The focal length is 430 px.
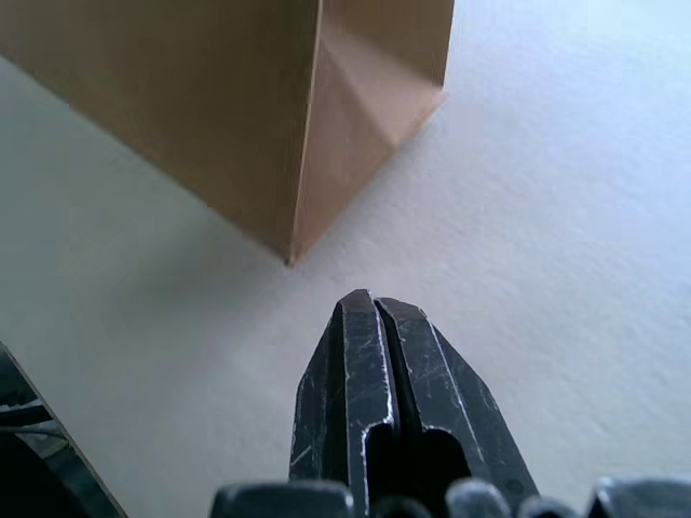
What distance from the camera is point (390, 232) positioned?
0.156 metres

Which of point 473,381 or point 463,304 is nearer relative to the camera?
point 473,381

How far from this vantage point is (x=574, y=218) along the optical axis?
152 mm

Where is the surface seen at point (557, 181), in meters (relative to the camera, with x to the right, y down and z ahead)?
(0.083, -0.029, 0.160)

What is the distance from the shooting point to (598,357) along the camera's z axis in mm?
127

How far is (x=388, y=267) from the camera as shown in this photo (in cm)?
14.9

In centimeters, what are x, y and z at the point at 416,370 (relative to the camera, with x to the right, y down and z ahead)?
(1.2, 1.7, 6.5)

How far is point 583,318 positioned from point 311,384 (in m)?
0.105

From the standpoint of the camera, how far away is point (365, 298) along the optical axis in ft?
0.277

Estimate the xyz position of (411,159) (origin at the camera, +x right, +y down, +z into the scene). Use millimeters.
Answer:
(29, -40, 171)

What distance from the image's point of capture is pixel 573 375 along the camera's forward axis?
0.125 meters

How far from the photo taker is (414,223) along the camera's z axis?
0.157 meters

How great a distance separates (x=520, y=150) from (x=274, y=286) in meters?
0.111

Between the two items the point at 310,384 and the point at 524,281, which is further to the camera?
the point at 524,281

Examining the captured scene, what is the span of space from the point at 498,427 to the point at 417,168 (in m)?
0.124

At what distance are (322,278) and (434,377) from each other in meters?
0.086

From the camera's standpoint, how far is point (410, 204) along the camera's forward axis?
0.527ft

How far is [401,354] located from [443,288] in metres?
0.079

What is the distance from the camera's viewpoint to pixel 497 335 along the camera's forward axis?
0.437 ft

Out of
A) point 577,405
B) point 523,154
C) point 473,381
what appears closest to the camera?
point 473,381

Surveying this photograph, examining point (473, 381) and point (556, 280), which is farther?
point (556, 280)

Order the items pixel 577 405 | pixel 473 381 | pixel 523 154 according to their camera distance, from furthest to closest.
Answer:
pixel 523 154 → pixel 577 405 → pixel 473 381
